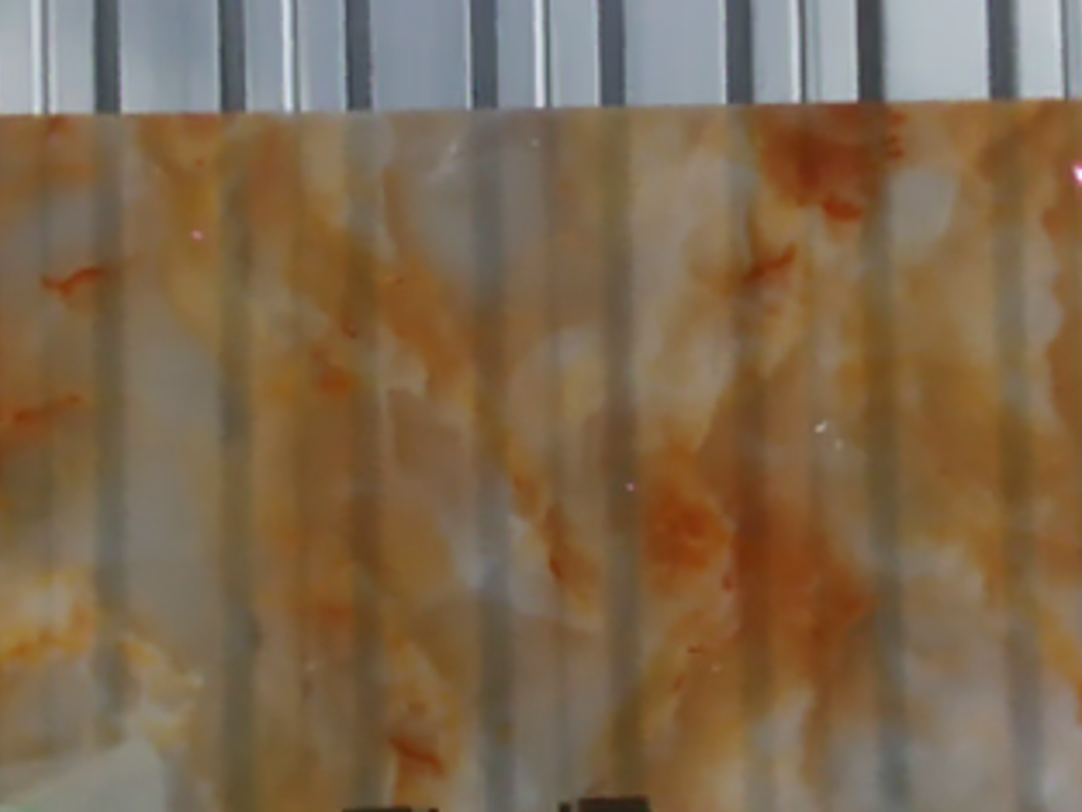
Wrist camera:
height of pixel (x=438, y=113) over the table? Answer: 0.0 cm
